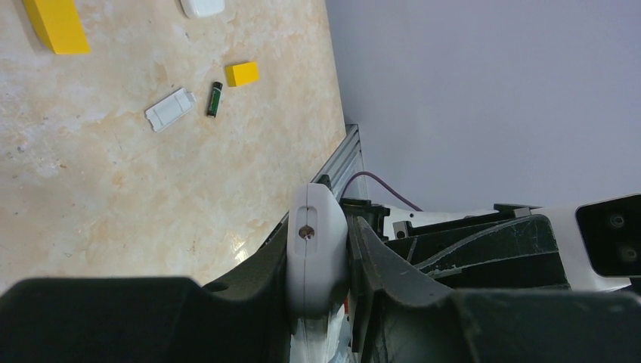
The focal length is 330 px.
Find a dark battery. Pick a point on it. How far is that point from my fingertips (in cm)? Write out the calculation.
Where the fingertips would meet: at (325, 224), depth ≈ 14.9 cm
Dark battery: at (215, 99), depth ≈ 38.4 cm
Ahead = object depth - fingertip depth = 38.4 - 14.9 = 23.5 cm
Right of the fingertips ≈ -13.1 cm
Down from the fingertips ≈ -11.6 cm
Straight-line distance = √(ahead² + right² + down²) = √(23.5² + (-13.1)² + (-11.6)²) = 29.3 cm
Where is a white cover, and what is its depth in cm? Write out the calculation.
Position in the image: (171, 110)
Opposite edges: (164, 99), (177, 119)
Span in pixels = √((177 - 164)² + (119 - 99)²) = 24 px
Physical span ≈ 2.3 cm
Distance = focal length · physical span / span in pixels = 330 · 2.3 / 24 = 31.6 cm
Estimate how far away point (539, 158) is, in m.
0.700
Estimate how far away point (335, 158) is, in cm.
73.1
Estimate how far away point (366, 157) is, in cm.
87.6
